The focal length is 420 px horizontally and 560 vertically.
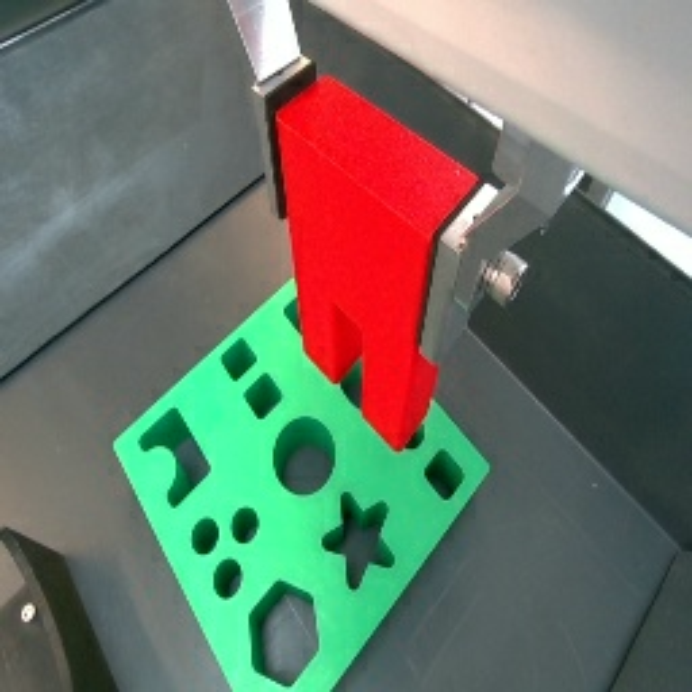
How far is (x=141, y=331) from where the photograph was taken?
18.44 inches

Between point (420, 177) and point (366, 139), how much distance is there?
0.066 ft

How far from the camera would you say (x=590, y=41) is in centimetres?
6.0

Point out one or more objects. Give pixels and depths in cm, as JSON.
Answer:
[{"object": "green board", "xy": [212, 528], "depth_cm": 35.5}]

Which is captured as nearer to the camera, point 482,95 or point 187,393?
point 482,95

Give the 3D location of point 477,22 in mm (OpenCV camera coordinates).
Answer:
(23, -41, 70)

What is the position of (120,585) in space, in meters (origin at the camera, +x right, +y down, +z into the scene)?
(-0.191, 0.157, 0.365)

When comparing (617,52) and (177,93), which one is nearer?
(617,52)

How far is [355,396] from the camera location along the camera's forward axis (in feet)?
1.423

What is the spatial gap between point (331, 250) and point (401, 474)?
0.239m

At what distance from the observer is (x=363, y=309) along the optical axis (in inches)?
5.78

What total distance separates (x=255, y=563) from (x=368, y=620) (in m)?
0.092

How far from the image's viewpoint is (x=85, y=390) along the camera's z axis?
1.444 feet

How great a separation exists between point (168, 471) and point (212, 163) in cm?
30.9

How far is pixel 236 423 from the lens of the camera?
371mm

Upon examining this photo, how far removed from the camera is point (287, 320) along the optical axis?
414 mm

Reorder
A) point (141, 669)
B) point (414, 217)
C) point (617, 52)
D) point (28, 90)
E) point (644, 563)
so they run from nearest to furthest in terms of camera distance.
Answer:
point (617, 52) → point (414, 217) → point (141, 669) → point (644, 563) → point (28, 90)

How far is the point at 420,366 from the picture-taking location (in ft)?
0.490
